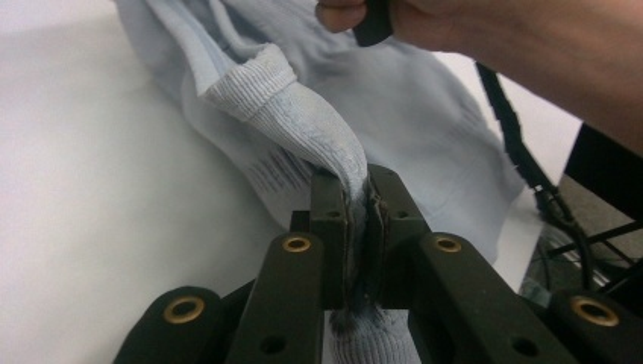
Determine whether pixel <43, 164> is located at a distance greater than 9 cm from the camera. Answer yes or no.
yes
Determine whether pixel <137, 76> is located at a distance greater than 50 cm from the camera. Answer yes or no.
no
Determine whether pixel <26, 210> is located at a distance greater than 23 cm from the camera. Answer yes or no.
no
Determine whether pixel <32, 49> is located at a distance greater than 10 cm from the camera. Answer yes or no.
yes
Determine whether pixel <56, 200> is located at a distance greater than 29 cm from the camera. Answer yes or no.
no
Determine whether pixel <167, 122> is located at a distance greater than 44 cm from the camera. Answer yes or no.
no
